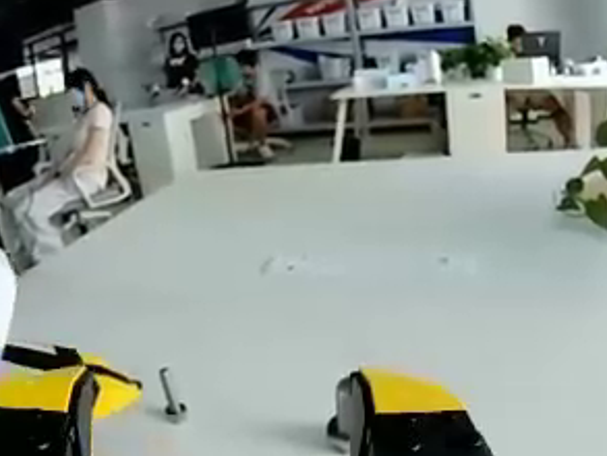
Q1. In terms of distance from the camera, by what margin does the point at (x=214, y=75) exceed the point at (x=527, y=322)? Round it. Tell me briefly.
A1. 355 cm, approximately.

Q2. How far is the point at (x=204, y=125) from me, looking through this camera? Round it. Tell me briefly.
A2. 374 cm, roughly.

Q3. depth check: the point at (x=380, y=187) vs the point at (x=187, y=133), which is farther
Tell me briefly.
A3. The point at (x=187, y=133) is the more distant one.

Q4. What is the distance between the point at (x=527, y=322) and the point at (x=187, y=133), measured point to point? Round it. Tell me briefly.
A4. Just about 352 cm.

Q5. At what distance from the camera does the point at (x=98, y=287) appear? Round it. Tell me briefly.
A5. Around 63 cm.

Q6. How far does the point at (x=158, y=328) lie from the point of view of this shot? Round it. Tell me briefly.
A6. I'd estimate 52 cm.

